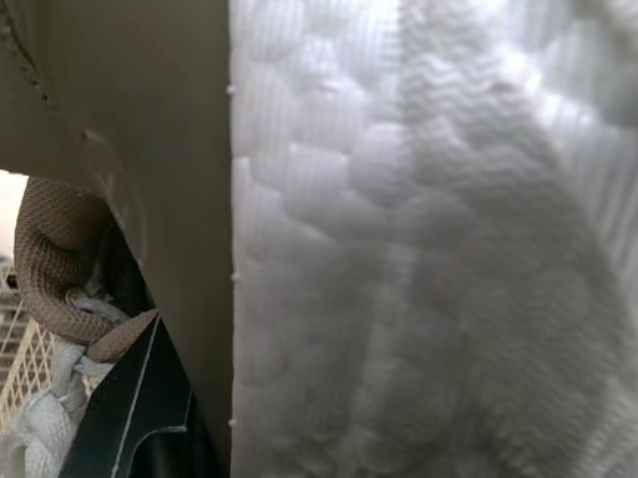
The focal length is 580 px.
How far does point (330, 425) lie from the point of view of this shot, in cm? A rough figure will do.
6 centimeters.
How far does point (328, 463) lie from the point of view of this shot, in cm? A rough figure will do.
7 centimeters.
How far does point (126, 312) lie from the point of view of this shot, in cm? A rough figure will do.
10 centimeters.
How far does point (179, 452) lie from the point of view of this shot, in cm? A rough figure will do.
6 centimeters.
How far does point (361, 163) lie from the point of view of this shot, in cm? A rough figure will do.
7 centimeters.
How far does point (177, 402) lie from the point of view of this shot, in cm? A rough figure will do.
7 centimeters.
